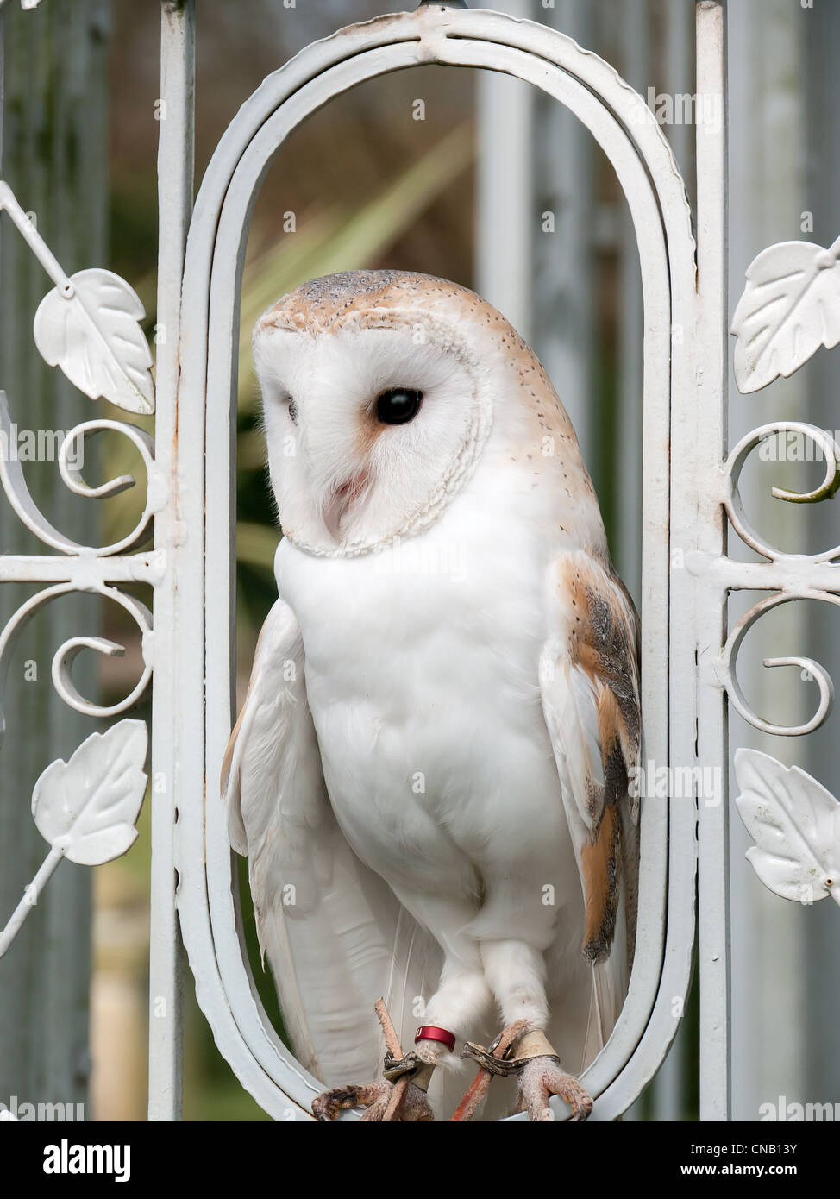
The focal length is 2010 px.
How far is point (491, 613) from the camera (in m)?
0.690
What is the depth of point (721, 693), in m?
0.686
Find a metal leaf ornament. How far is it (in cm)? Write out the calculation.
Pixel: (98, 338)
Opposite edges: (68, 280), (144, 414)
Span in pixels = √((144 − 68)² + (414 − 280)²) = 154 px
Physical span ≈ 5.6 cm
Depth = focal length × physical span ÷ span in pixels = 2010 × 5.6 ÷ 154 = 73.1 cm
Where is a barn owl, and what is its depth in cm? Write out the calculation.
Pixel: (437, 703)
Opposite edges: (396, 271), (485, 1116)
Span in pixels = √((485 − 396)² + (1116 − 271)²) = 850 px
Physical span ≈ 29.9 cm
Depth = focal length × physical span ÷ span in pixels = 2010 × 29.9 ÷ 850 = 70.7 cm
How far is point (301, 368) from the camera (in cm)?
69.6
